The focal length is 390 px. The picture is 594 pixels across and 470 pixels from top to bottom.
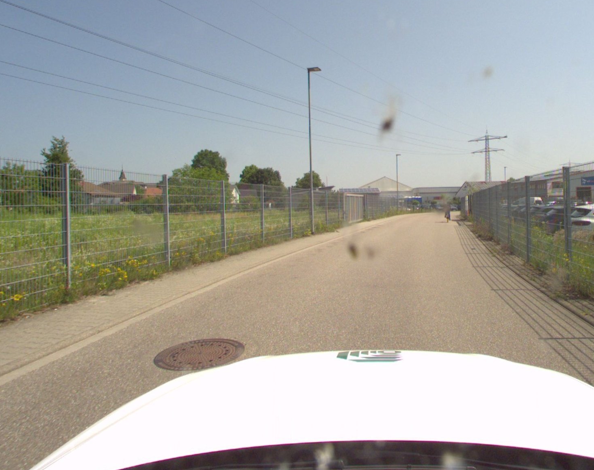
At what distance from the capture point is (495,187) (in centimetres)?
1322

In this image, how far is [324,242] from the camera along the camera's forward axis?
1507 centimetres

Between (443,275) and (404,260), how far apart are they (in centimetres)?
220

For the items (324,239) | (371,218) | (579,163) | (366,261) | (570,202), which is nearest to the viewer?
(579,163)

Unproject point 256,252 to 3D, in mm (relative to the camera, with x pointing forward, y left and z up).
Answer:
(12272, 1128, -486)

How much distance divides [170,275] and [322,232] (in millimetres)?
10861

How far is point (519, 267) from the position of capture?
8190 millimetres

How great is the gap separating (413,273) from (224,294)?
3.81m

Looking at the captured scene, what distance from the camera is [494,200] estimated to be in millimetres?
13818

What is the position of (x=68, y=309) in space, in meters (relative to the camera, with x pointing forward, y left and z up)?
(6.30, 3.12, -1.00)

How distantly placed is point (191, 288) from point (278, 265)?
2.81 metres

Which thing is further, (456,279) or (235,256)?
(235,256)

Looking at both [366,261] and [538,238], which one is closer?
[538,238]

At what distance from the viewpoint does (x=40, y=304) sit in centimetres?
636

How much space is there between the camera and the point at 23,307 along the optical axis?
611 cm

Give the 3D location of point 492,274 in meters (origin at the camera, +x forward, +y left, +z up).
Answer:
(7.77, -4.09, -0.83)

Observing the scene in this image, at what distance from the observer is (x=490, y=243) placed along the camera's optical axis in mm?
12682

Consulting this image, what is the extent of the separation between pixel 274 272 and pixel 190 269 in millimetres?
1976

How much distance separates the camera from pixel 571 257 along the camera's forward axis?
613cm

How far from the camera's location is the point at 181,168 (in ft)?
181

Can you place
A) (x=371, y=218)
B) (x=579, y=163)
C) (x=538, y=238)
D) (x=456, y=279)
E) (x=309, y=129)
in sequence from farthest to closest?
(x=371, y=218) → (x=309, y=129) → (x=538, y=238) → (x=456, y=279) → (x=579, y=163)

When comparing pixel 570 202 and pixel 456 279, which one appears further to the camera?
pixel 456 279

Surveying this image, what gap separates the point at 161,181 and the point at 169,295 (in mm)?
2999
